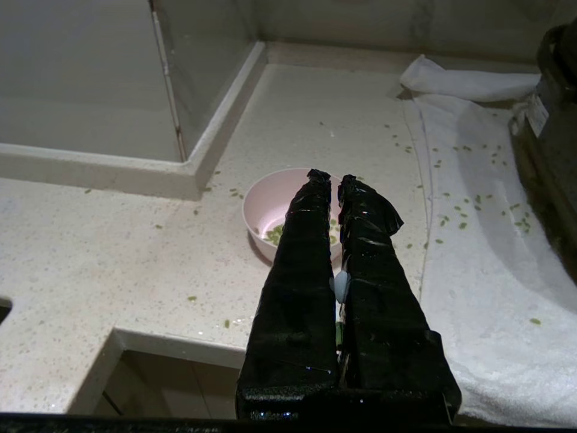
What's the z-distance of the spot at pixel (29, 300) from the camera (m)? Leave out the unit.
0.366
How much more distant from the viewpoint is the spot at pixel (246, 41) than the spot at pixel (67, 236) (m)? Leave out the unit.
0.231
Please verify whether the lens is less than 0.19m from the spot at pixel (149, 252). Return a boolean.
false
